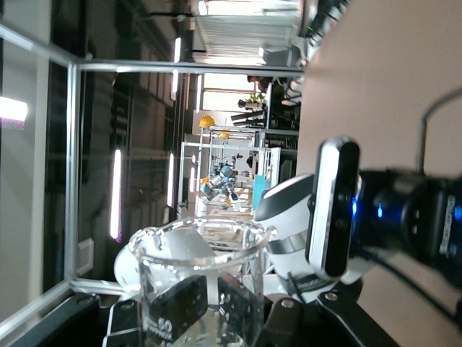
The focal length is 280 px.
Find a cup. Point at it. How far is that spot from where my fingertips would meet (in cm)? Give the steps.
Where the fingertips would meet: pixel (214, 276), depth ≈ 16.4 cm
Cup: pixel (201, 270), depth ≈ 10.2 cm
Forward = object depth - fingertip depth = 10.2 - 16.4 = -6.2 cm
Right of the fingertips ≈ -0.1 cm
Down from the fingertips ≈ -2.5 cm
Total distance = √(forward² + right² + down²) = √((-6.2)² + (-0.1)² + (-2.5)²) = 6.7 cm
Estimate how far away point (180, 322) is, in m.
0.09
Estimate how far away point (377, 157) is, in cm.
55.1
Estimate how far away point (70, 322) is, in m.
0.09
